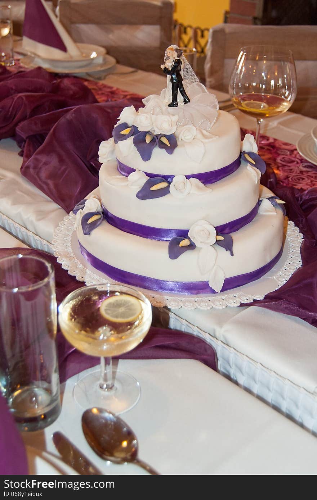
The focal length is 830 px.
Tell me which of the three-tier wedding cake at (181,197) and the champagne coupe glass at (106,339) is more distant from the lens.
three-tier wedding cake

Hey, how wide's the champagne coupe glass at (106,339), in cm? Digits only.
9.3

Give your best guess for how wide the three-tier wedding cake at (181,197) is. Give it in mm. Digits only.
359

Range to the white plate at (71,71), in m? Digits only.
2.195

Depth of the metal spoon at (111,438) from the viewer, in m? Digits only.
0.995

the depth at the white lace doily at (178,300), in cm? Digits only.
120.0

